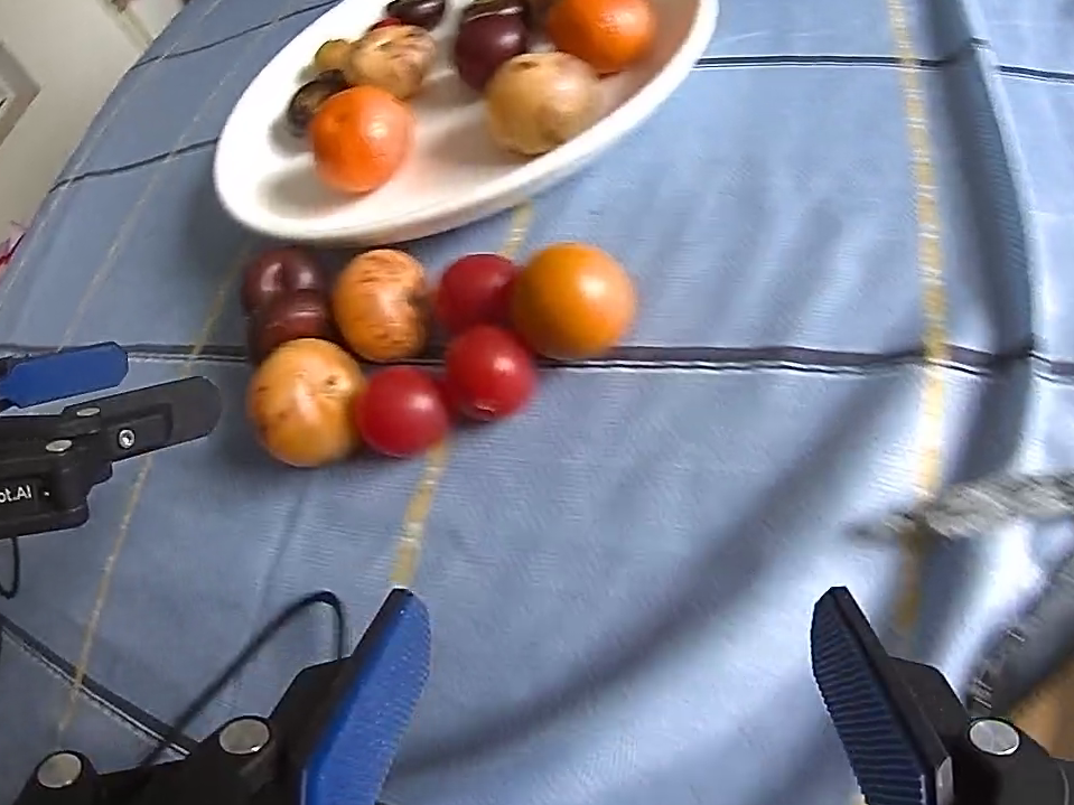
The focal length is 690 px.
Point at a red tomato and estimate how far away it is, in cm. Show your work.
Position in the image: (492, 374)
Endpoints: (490, 325), (490, 420)
Size in the image = 420 − 325 = 95 px
Physical size ≈ 3.0 cm
Depth = focal length × physical size ÷ size in the image = 690 × 3.0 ÷ 95 = 21.8 cm
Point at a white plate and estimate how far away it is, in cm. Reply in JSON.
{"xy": [454, 147], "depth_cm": 28.8}
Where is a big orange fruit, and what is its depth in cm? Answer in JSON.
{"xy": [361, 137], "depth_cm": 25.6}
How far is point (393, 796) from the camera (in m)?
0.176
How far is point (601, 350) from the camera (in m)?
0.220
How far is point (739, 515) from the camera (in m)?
0.195
